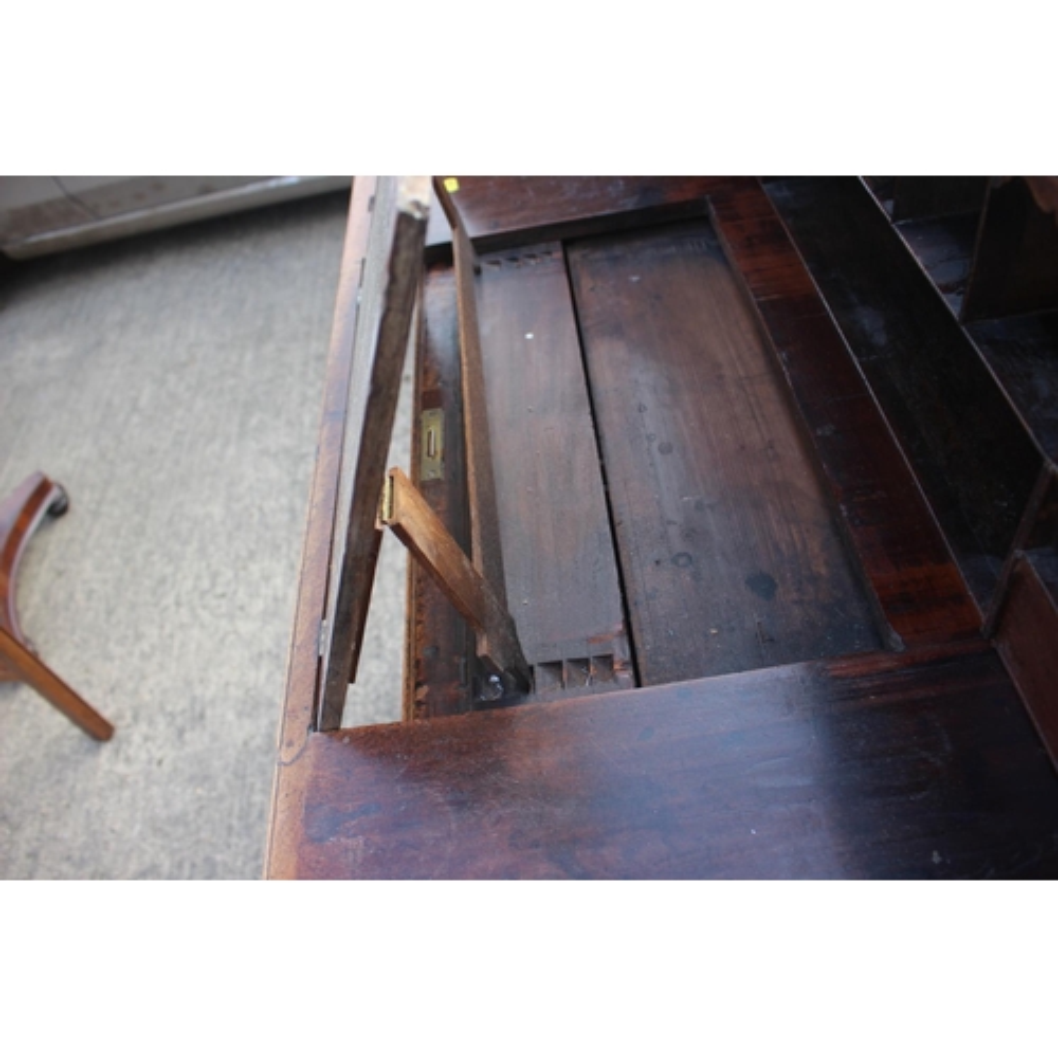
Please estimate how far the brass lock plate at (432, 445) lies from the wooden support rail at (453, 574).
0.34 metres.
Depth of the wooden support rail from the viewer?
0.99 metres.
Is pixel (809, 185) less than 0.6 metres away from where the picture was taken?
No.
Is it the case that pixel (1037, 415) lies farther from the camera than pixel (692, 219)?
No.
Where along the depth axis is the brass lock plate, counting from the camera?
1.31 metres.
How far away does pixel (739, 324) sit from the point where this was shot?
1.40 metres.
